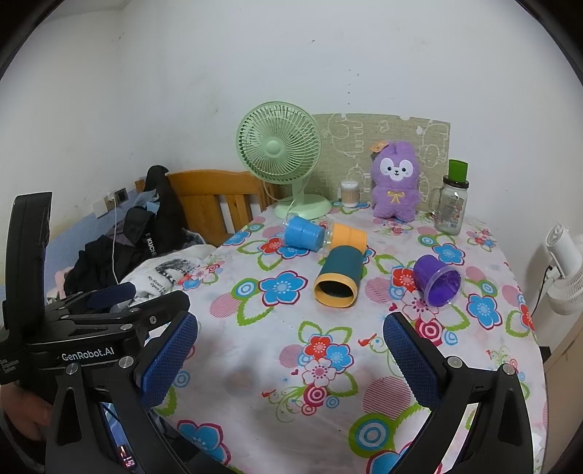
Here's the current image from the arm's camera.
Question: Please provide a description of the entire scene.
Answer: Several coloured cups lie on their sides on a table covered with a floral cloth, with a green fan, a purple plush toy and a clear jar with a green lid towards the back. Black gripper parts extend into the view from the lower left and lower right. A wooden chair and some dark fabric are visible to the left, in front of a pale wall.

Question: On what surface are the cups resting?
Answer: A table with a floral covering

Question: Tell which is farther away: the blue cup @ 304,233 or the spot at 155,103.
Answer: That would be the spot at 155,103.

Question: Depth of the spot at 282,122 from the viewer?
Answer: Roughly 461 millimeters.

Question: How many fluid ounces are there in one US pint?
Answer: 16 US fluid ounces

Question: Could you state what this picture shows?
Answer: The picture shows a black gripper in front of a table with a floral covering, on which there are coloured cups, a green fan and a purple plush toy.

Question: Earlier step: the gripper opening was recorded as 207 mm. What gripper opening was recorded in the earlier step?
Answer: The recorded gripper opening was 207 mm.

